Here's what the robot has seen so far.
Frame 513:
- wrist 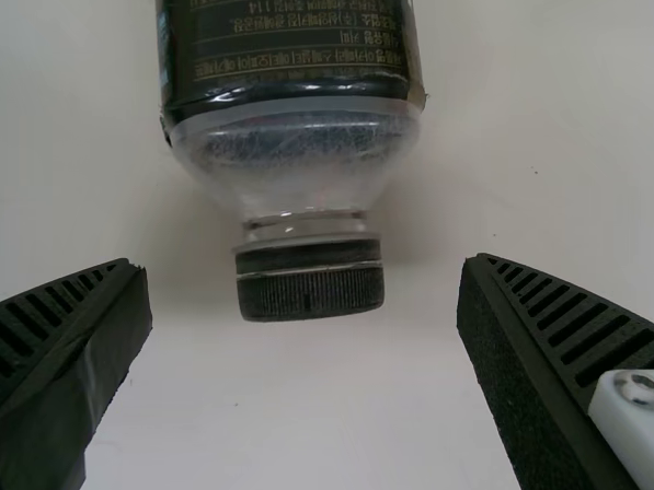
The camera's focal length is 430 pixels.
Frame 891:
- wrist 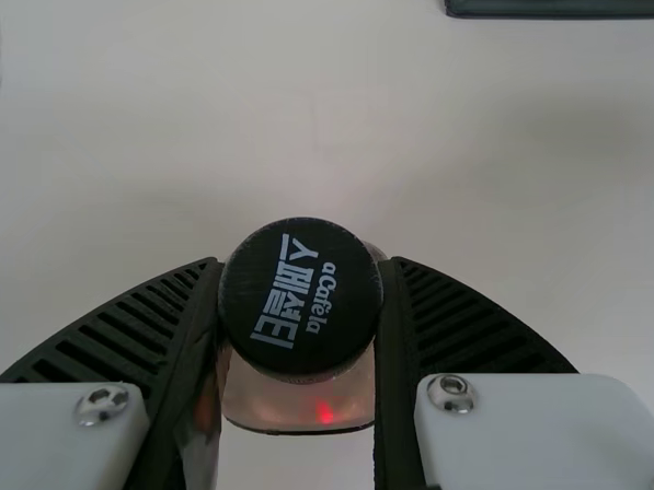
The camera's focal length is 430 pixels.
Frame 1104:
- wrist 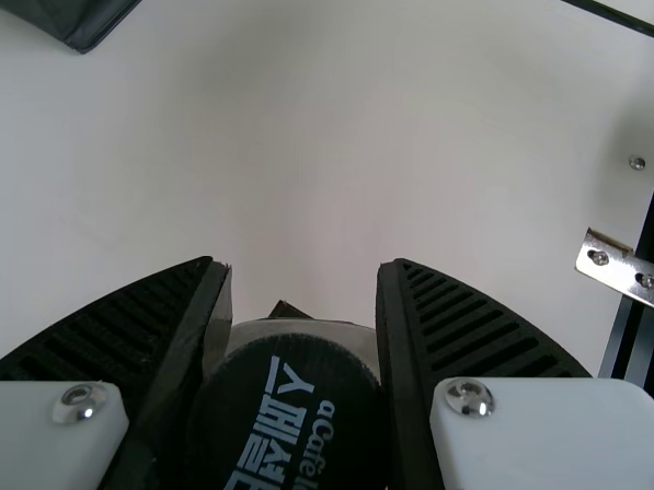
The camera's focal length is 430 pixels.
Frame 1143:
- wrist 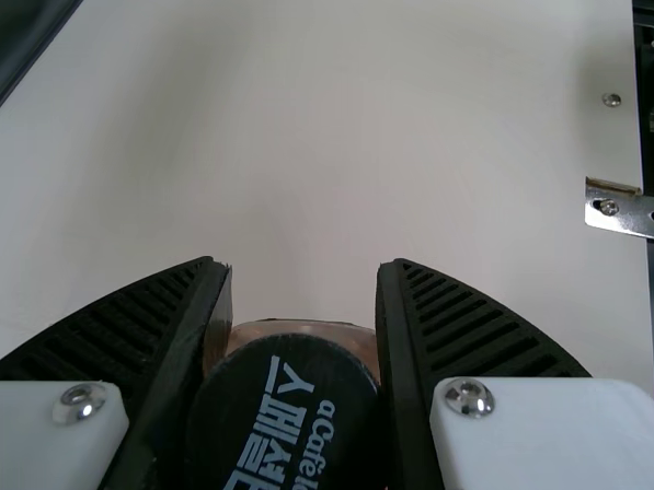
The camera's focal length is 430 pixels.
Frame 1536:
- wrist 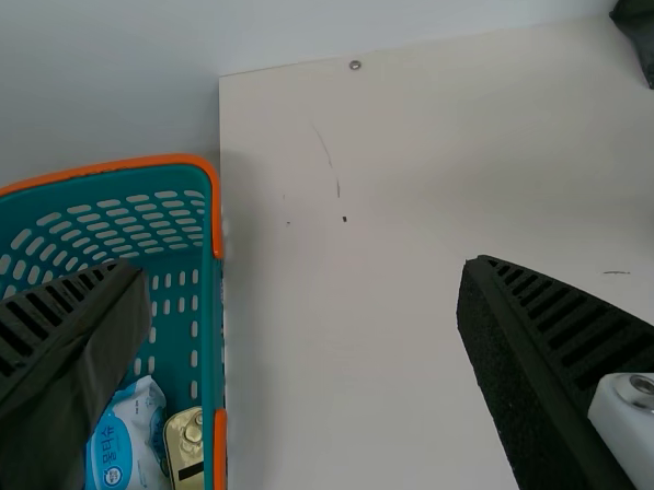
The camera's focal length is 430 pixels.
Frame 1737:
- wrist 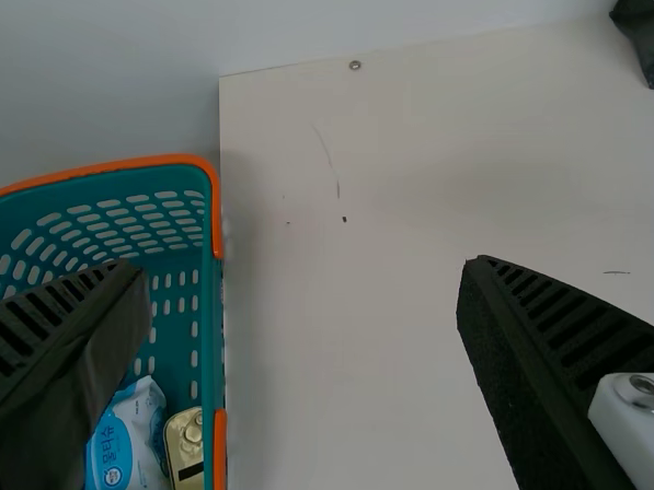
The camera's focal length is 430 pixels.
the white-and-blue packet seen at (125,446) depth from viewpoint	45.0 cm
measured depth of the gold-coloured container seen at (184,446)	45.3 cm
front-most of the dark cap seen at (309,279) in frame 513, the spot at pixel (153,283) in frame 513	the dark cap seen at (309,279) in frame 513
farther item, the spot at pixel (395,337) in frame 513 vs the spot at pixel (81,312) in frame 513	the spot at pixel (395,337) in frame 513
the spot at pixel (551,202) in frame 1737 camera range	41.7 cm
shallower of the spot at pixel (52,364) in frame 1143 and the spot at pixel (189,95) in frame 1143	the spot at pixel (52,364) in frame 1143
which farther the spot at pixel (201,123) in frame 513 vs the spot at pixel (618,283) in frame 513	the spot at pixel (618,283) in frame 513
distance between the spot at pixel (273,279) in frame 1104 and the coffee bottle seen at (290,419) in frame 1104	22.6 cm
